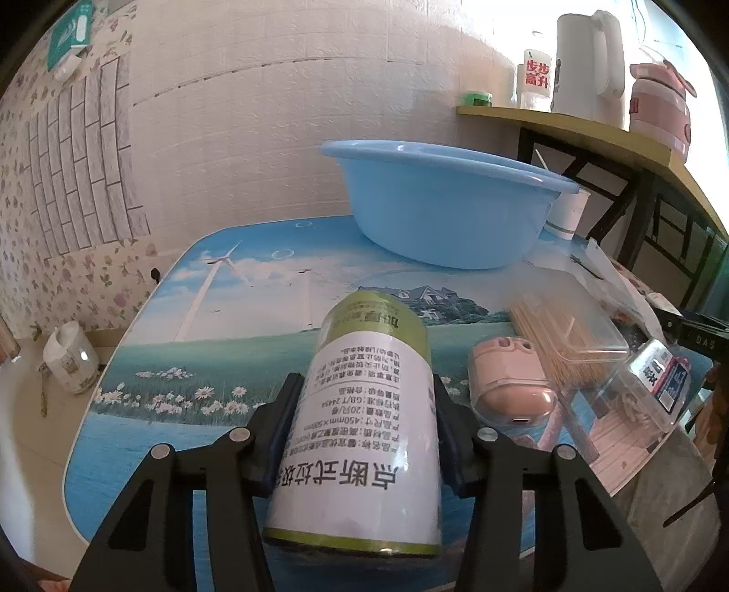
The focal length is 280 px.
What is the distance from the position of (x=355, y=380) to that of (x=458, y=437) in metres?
0.04

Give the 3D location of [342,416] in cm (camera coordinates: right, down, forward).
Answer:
(-0.6, 2.9, 7.1)

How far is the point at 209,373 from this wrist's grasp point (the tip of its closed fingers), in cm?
8.4

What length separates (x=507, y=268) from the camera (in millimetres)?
237

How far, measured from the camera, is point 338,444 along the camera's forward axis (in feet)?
0.21

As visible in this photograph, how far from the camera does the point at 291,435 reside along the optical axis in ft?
0.25

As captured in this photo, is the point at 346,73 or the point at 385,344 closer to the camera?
the point at 385,344

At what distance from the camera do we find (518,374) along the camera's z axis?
10.2 cm

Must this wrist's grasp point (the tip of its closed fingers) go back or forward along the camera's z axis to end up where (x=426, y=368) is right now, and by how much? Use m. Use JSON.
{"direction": "back", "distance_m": 0.034}

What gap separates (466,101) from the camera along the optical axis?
54.4cm

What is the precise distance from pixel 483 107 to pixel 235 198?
2.112 ft

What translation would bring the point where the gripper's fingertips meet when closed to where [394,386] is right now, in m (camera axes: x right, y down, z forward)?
(0.009, -0.012, -0.050)

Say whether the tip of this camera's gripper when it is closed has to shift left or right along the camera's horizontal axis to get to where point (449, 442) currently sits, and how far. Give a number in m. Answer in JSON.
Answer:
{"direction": "right", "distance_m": 0.025}

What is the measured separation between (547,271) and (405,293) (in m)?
0.17

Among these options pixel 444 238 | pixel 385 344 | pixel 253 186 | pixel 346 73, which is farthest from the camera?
pixel 253 186

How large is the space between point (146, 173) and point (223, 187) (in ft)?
0.83

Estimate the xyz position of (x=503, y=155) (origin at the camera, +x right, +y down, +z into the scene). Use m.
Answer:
(0.405, -0.447, 0.654)

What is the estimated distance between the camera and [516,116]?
1.222ft

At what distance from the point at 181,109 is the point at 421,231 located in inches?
27.89

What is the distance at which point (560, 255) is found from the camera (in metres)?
0.28

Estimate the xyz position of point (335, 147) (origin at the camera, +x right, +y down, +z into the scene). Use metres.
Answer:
(-0.021, -0.118, 0.180)

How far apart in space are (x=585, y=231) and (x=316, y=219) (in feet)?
1.77

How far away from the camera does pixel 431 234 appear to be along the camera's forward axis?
0.653ft

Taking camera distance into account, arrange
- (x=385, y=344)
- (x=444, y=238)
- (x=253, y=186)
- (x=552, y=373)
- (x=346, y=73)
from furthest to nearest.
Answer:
(x=253, y=186), (x=346, y=73), (x=444, y=238), (x=552, y=373), (x=385, y=344)

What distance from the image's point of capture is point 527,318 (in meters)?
0.16

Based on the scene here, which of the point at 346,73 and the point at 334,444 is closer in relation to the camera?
the point at 334,444
